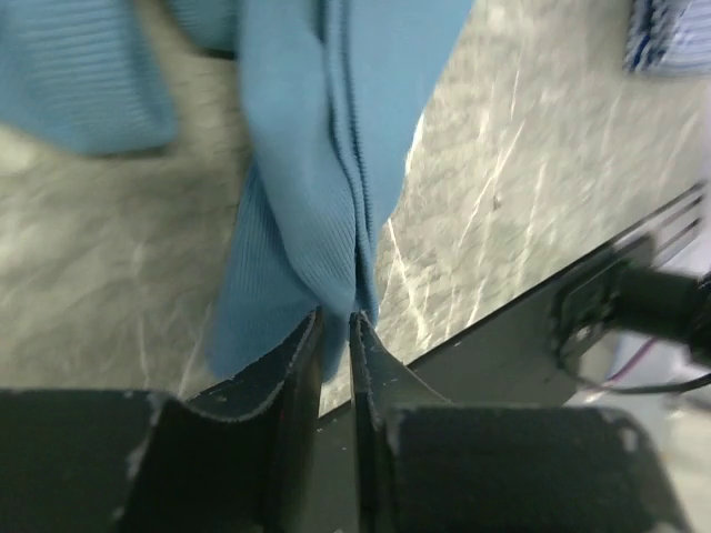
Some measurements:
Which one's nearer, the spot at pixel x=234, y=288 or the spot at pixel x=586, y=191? The spot at pixel x=234, y=288.
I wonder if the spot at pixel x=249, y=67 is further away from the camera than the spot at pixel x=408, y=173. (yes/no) No.
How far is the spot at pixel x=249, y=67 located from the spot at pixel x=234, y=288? About 7.5 cm.
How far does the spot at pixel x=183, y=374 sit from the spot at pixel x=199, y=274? About 3.8 cm.
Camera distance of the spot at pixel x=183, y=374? About 16.0 cm.
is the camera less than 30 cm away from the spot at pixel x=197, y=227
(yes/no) Yes.
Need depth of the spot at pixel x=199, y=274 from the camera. About 15.7 cm.
